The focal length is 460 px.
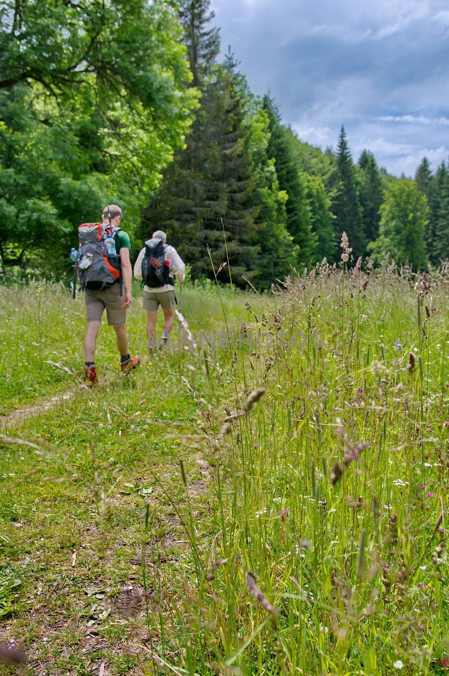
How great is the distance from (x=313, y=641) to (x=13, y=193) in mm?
17899

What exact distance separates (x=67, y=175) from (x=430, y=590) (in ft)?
58.6

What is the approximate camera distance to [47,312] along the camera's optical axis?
30.5 feet

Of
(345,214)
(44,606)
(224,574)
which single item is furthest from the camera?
(345,214)

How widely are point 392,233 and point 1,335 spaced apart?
2404 inches

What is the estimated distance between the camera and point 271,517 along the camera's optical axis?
204 centimetres

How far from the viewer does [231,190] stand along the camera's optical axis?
27.6 metres

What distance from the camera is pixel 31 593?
237 centimetres

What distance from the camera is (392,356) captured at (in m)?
5.12

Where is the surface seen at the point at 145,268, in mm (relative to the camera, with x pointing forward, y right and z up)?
(7160, -1218, 1070)

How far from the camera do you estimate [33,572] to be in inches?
99.5

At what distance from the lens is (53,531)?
290cm

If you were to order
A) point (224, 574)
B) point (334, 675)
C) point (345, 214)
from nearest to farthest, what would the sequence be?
point (334, 675) < point (224, 574) < point (345, 214)

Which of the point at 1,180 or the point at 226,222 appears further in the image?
the point at 226,222

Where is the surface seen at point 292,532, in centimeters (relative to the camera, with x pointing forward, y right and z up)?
(202, 30, -85)

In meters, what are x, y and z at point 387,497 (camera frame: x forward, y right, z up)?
(2.10, 0.74, -0.72)

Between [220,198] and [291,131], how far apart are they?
5179 cm

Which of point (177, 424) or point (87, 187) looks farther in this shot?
point (87, 187)

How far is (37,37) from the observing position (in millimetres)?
15312

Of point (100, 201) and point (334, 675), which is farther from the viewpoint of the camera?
point (100, 201)

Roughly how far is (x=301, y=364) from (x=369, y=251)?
73.2 metres

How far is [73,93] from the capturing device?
60.3 ft

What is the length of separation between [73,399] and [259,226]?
2466 cm
